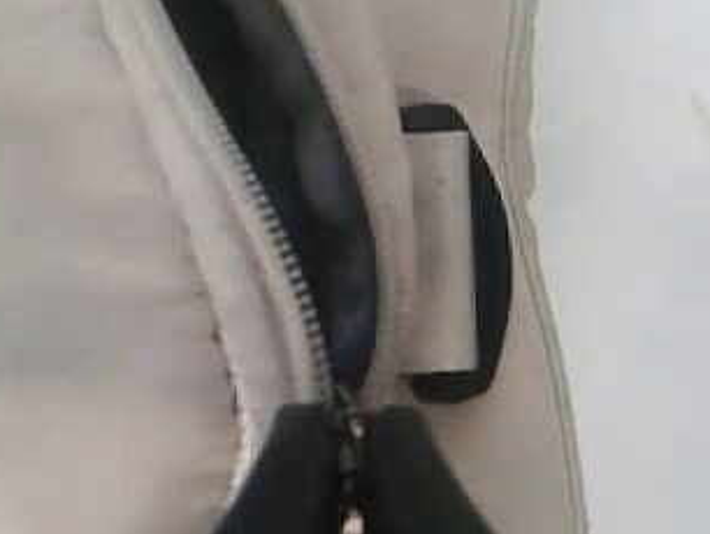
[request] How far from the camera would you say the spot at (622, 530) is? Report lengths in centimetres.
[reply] ~35.1 centimetres.
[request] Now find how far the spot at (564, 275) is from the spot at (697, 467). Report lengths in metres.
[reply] ~0.071 metres.
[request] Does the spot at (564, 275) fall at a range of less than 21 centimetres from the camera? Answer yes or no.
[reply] No.
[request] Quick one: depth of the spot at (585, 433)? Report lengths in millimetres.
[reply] ~357 millimetres.
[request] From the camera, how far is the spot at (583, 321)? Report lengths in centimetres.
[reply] ~36.8 centimetres.
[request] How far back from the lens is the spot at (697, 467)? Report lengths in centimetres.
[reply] ~36.3 centimetres.
